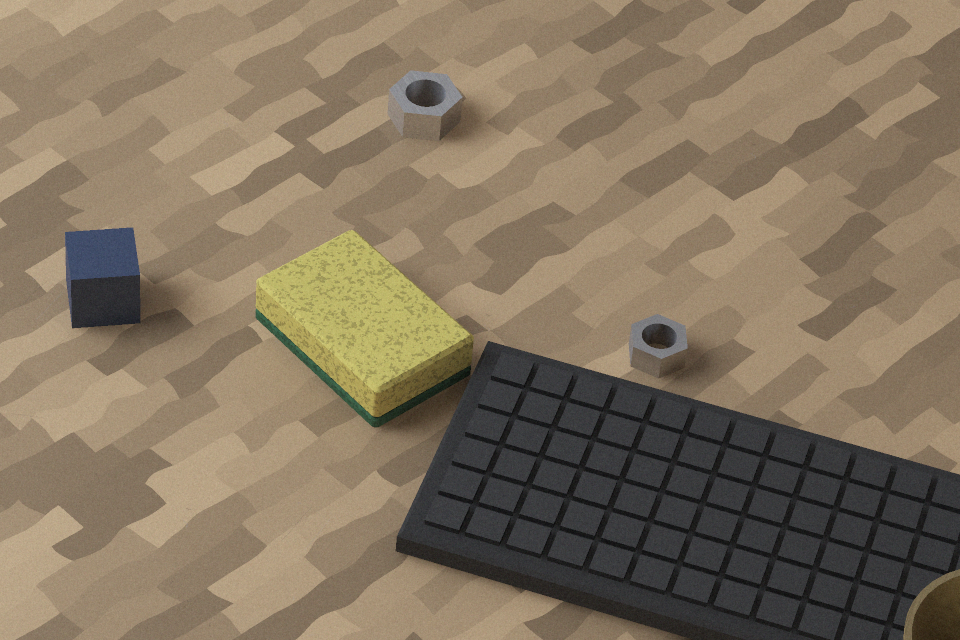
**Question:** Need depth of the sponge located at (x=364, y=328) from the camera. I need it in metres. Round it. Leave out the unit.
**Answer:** 1.6

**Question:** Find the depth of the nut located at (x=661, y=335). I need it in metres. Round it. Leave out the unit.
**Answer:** 1.6

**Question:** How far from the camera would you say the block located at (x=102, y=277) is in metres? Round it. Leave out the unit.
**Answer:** 1.6

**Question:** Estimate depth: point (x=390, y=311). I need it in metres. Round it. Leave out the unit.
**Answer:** 1.6

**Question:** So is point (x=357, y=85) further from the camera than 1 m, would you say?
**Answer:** Yes.

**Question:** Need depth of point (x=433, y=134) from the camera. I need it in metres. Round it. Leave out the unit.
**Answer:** 1.7

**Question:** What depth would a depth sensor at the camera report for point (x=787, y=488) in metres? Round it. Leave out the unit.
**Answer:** 1.5

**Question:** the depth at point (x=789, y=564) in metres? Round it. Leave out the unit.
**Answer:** 1.5

